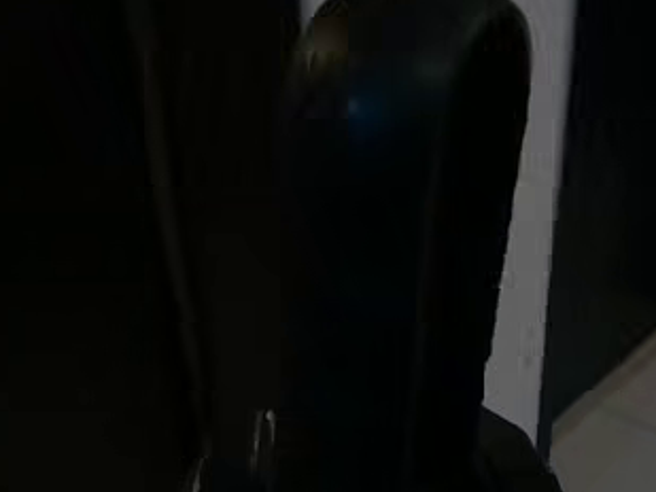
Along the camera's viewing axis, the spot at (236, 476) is 3.1 inches out.
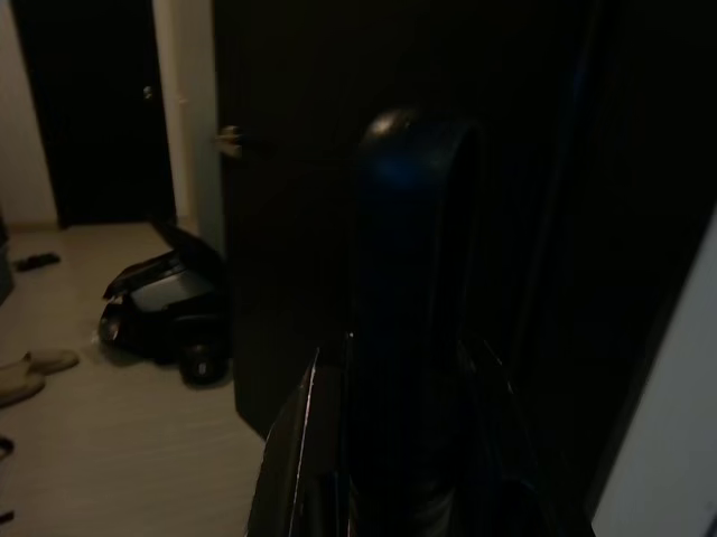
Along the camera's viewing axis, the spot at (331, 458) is 2.6 inches out.
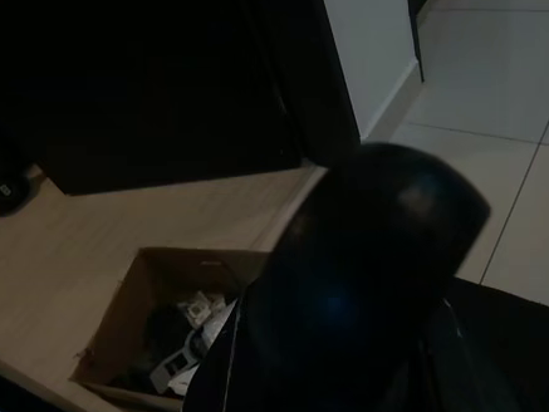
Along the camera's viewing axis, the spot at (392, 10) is 41.3 inches out.
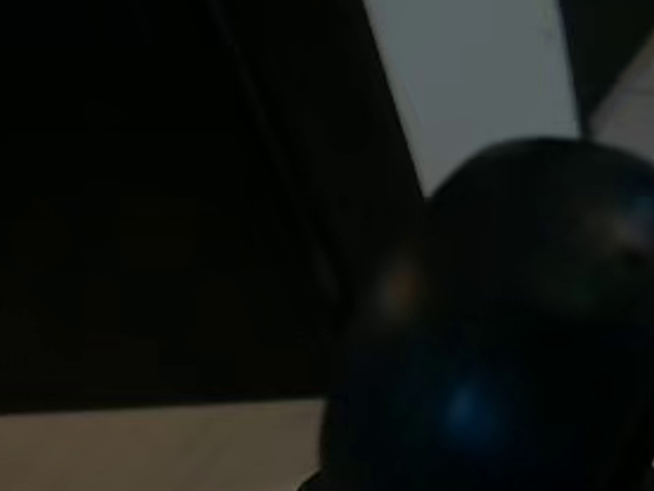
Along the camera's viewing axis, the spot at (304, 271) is 41.9 inches out.
